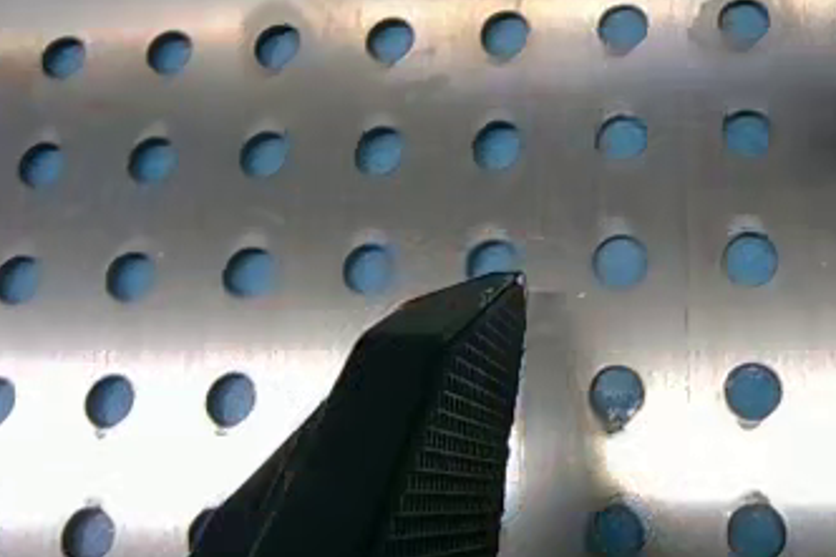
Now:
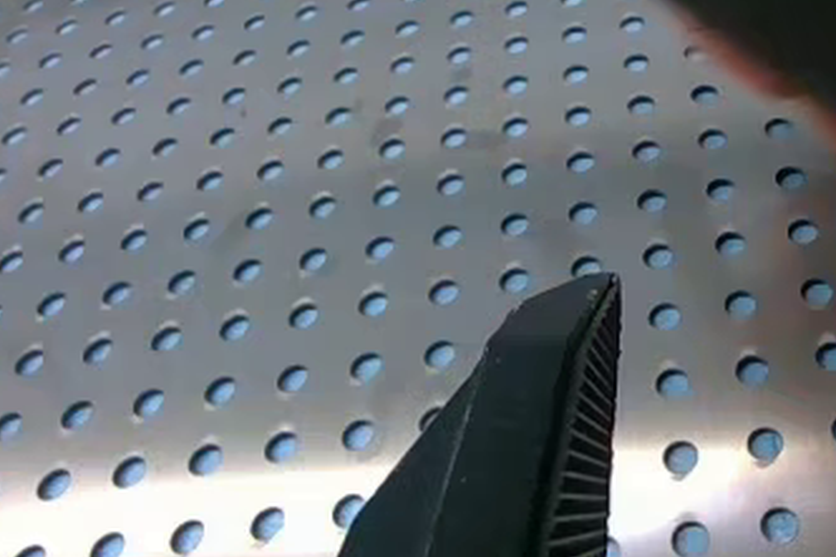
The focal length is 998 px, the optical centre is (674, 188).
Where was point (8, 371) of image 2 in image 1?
out of view
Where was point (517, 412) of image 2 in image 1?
on the gripper
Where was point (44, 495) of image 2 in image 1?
out of view
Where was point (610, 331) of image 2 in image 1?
on the gripper
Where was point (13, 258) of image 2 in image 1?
out of view
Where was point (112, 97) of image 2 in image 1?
out of view
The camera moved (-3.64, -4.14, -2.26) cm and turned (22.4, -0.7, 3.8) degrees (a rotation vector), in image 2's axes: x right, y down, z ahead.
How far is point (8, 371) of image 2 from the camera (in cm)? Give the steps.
Match in image 1: out of view, so can't triangulate
Depth by eye ≈ 21.9 cm
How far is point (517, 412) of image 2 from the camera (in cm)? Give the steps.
Match in image 1: it moves with the camera, so can't triangulate
Depth by eye ≈ 7.2 cm
